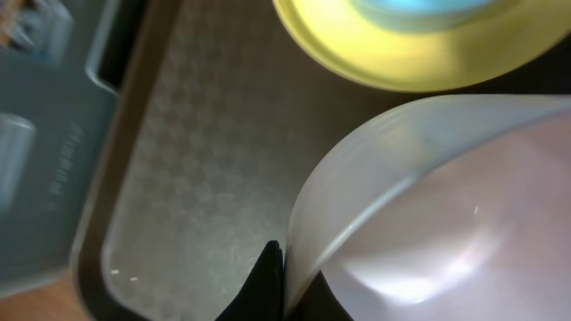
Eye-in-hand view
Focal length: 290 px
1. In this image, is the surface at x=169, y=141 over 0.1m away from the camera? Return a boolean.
True
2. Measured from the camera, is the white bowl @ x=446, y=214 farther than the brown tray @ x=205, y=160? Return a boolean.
False
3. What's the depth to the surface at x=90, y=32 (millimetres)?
180mm
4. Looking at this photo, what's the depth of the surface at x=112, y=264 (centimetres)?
21.6cm
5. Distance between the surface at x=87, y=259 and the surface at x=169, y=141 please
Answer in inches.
4.2in
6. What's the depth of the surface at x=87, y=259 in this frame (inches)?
8.3in
